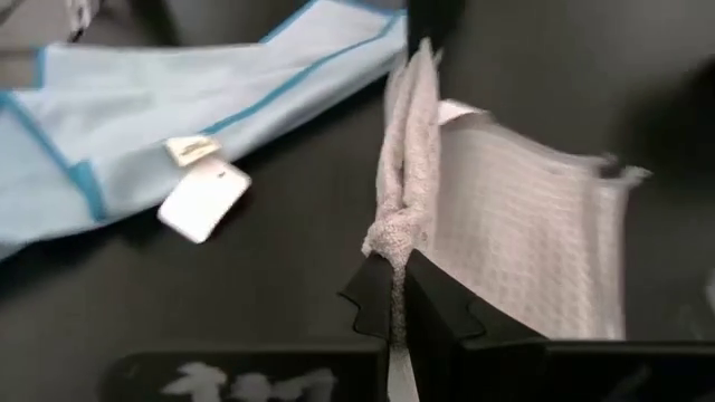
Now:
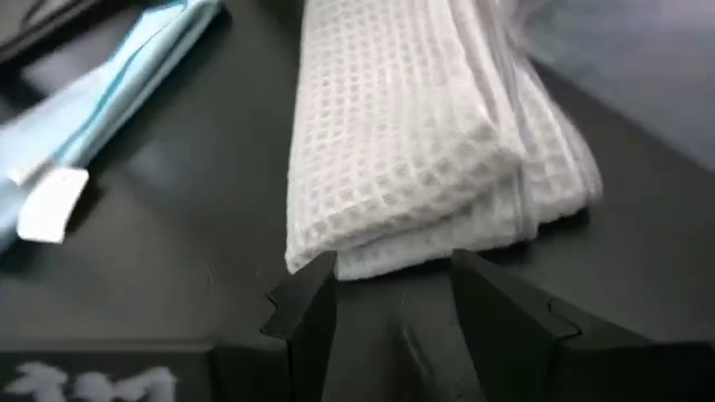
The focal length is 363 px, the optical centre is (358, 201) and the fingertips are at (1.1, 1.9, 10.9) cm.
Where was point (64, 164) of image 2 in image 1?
[226, 159]
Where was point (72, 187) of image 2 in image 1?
[229, 188]
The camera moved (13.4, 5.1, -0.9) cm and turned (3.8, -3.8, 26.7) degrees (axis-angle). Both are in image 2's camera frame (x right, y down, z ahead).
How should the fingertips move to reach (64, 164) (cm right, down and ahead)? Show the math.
Same point in image 1: (226, 159)
Lens distortion: small
Corrected for the turn = (226, 159) rotated by (-3.8, 3.8, -26.7) degrees = (253, 240)
Disparity in x = 253 - 64 = 189 px
Pixels from centre = 253 - 358 = -105 px
Depth = (focal length * move right - pixels from centre * move ahead) / disparity = (363 * 13.4 - (-105) * (-0.9)) / 189 = (4864.2 - 94.5) / 189 = 4769.7 / 189 = 25.2 cm
Right of the camera ~ -20.7 cm
Down from the camera ~ -2.6 cm
From the fingertips = (right, down, depth) - fingertips = (-20.7, -2.6, 25.2) - (1.1, 1.9, 10.9) = (-21.8, -4.5, 14.3) cm
Between the fingers? no
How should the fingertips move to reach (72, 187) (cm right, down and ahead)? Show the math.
Same point in image 1: (229, 188)
Lens distortion: small
Corrected for the turn = (229, 188) rotated by (-3.8, 3.8, -26.7) degrees = (267, 264)
Disparity in x = 267 - 72 = 195 px
Pixels from centre = 267 - 358 = -91 px
Depth = (focal length * move right - pixels from centre * move ahead) / disparity = (363 * 13.4 - (-91) * (-0.9)) / 195 = (4864.2 - 81.9) / 195 = 4782.3 / 195 = 24.5 cm
Right of the camera ~ -19.6 cm
Down from the camera ~ -1.0 cm
From the fingertips = (right, down, depth) - fingertips = (-19.6, -1.0, 24.5) - (1.1, 1.9, 10.9) = (-20.7, -2.9, 13.6) cm
Between the fingers? no
